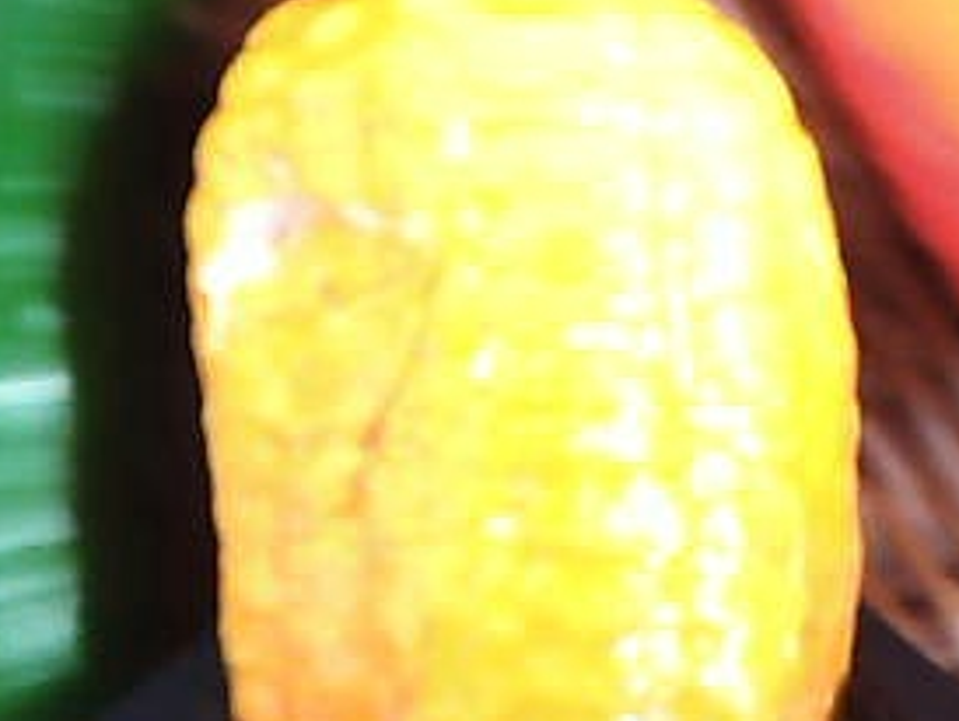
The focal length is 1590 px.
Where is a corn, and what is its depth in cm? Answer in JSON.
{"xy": [530, 516], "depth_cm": 8.8}
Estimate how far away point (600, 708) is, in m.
0.09
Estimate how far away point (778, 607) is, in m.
0.09
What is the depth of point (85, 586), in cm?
12.6
